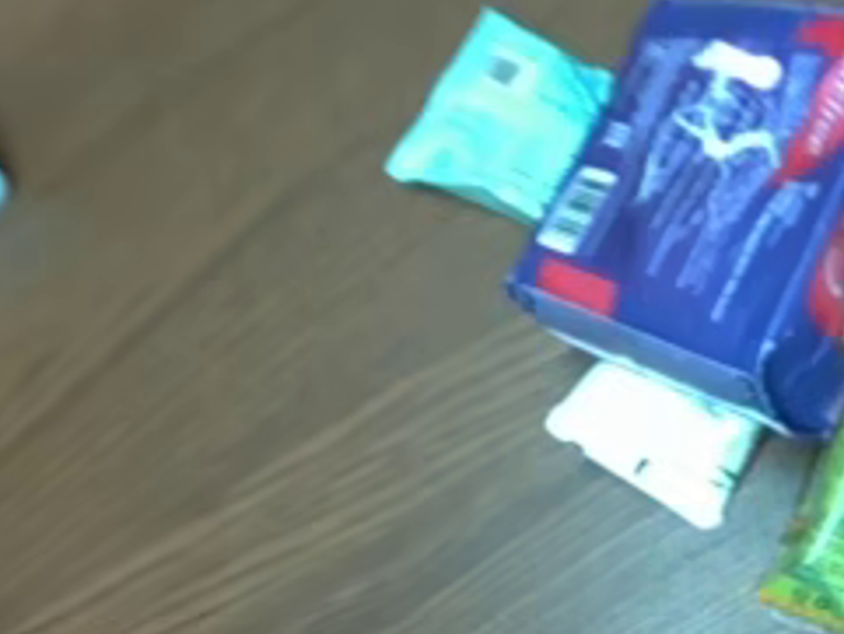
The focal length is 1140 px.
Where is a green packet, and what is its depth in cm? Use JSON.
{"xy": [824, 590], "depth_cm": 36.1}
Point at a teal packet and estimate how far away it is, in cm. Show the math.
Location: (499, 134)
Opposite edges: (461, 195), (546, 42)
Apparent size = sqrt((546 - 461)^2 + (195 - 42)^2) = 175 px
Real size ≈ 7.7 cm
Depth = focal length * real size / apparent size = 1140 * 7.7 / 175 = 50.2 cm
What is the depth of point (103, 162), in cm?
61.4
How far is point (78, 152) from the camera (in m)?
0.624
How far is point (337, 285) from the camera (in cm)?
53.6
